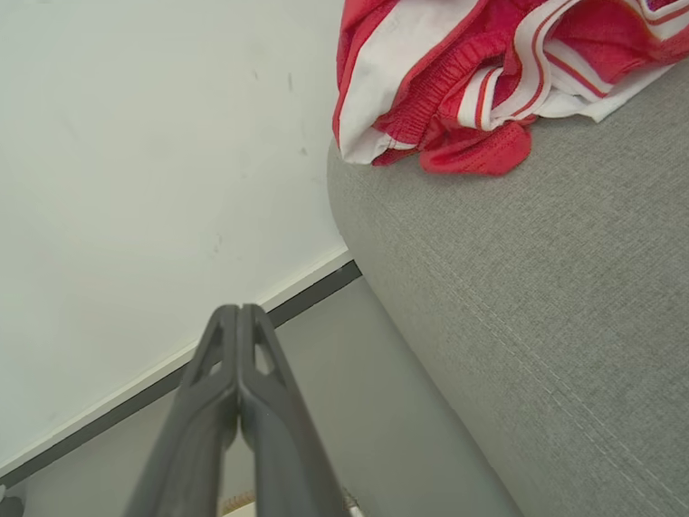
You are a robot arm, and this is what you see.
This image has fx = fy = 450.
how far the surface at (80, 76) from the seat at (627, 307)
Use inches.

23.3

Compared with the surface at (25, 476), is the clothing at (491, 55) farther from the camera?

No.

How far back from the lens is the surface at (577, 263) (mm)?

234

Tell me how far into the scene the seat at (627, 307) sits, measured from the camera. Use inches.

8.2

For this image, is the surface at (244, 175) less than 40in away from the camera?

Yes.

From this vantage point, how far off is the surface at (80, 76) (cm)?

51.0

